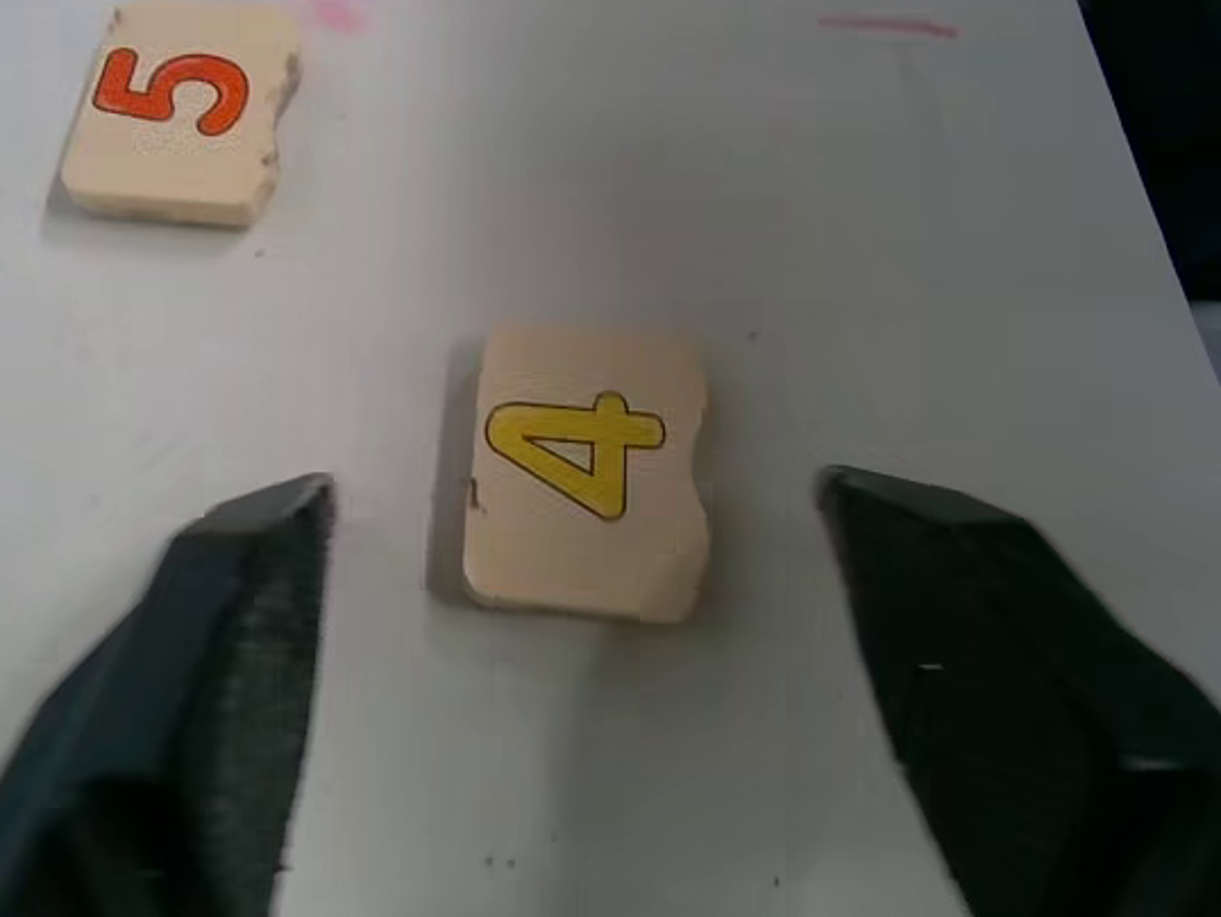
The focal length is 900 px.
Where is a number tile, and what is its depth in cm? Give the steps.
Position in the image: (582, 511)
Edges: (473, 466), (693, 480)
Span in the image = sqrt((693 - 473)**2 + (480 - 466)**2) = 220 px
Actual span ~ 2.6 cm
Depth = focal length * actual span / span in the image = 900 * 2.6 / 220 = 10.6 cm
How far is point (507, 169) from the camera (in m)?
0.128
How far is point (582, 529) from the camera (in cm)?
10.3
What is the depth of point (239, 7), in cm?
13.3
